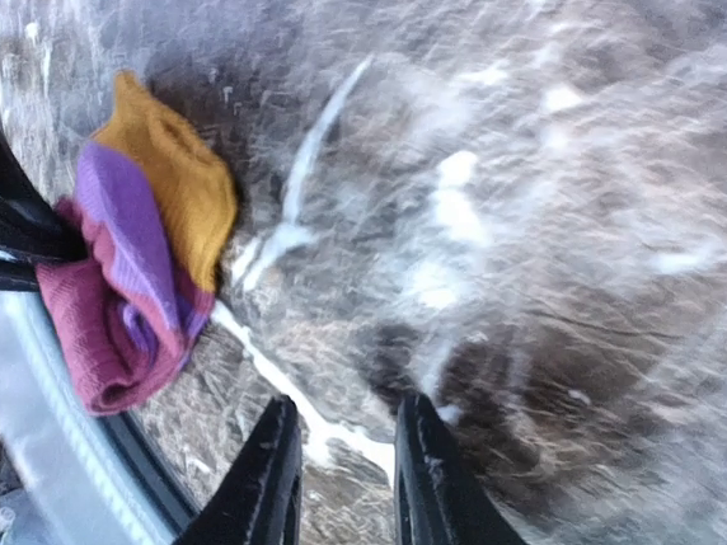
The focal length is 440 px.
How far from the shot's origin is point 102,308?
5.23 inches

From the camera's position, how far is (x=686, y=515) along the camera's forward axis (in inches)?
2.74

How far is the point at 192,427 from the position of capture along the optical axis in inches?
6.02

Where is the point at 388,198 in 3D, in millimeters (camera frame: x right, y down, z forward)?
(5, -16, 93)

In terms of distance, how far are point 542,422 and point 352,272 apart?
0.06 metres

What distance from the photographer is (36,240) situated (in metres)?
0.12

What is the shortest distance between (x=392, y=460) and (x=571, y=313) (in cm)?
6.0

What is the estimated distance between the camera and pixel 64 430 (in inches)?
9.67

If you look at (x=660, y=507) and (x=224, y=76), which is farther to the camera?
(x=224, y=76)

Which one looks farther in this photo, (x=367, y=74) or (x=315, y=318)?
(x=315, y=318)

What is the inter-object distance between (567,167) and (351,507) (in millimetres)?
109

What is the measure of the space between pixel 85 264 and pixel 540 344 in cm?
14.8

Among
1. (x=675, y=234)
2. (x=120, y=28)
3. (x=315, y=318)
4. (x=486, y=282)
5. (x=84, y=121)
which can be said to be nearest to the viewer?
(x=675, y=234)

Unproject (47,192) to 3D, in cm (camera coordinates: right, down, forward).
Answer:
(-17.1, -4.3, 19.1)

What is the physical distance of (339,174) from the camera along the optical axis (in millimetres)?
98

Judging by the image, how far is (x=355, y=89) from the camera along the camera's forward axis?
92 millimetres

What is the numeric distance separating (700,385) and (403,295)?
67mm

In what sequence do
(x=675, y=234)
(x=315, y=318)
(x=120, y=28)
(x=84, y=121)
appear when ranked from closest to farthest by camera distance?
(x=675, y=234) < (x=315, y=318) < (x=120, y=28) < (x=84, y=121)

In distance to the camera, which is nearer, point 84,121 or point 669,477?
point 669,477

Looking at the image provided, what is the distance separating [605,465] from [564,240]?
0.165 feet

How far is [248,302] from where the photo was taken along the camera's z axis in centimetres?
12.1

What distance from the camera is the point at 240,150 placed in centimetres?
11.2

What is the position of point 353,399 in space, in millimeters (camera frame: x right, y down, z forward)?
(-2, 33, 109)
